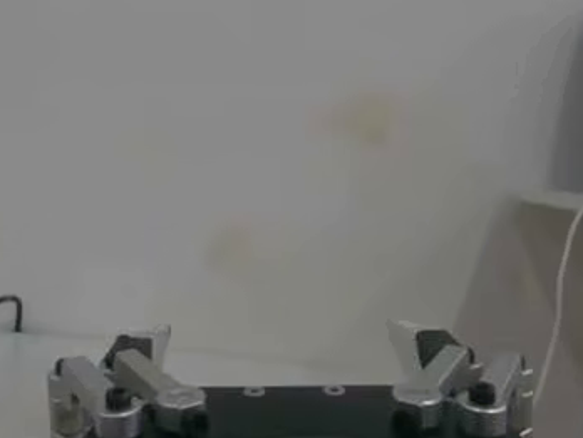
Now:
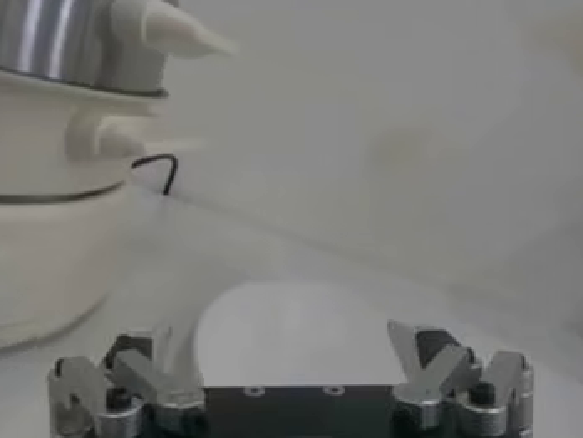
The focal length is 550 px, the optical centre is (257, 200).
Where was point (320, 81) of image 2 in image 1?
[144, 196]
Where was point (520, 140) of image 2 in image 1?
[334, 217]
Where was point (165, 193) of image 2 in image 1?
[16, 330]
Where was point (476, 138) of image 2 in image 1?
[296, 222]
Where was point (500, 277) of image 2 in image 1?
[346, 343]
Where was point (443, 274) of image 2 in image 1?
[295, 351]
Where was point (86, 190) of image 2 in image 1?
out of view
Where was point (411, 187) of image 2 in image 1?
[248, 277]
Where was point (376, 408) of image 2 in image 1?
on the gripper
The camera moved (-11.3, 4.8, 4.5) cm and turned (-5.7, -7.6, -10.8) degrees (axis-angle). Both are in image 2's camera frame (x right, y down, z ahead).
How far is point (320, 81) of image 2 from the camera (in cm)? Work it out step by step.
Same point in image 1: (144, 196)
Lens distortion: small
With the camera's turn undone = (144, 196) rotated by (5.7, 7.6, 10.8) degrees = (225, 128)
Disparity in x = 225 - 320 = -95 px
Pixels from centre = 225 - 257 = -32 px
Depth = (focal length × move right - pixels from centre × move ahead) / disparity = (550 × (-11.3) - (-32) × 4.5) / (-95) = (-6215 - (-144)) / (-95) = -6071 / (-95) = 63.9 cm
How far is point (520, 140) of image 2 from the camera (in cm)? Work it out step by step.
Same point in image 1: (334, 217)
Lens distortion: small
With the camera's turn undone = (334, 217) rotated by (5.7, 7.6, 10.8) degrees = (410, 184)
Disparity in x = 410 - 520 = -110 px
Pixels from centre = 410 - 257 = 153 px
Depth = (focal length × move right - pixels from centre × move ahead) / disparity = (550 × (-11.3) - 153 × 4.5) / (-110) = (-6215 - 688.5) / (-110) = -6903.5 / (-110) = 62.8 cm
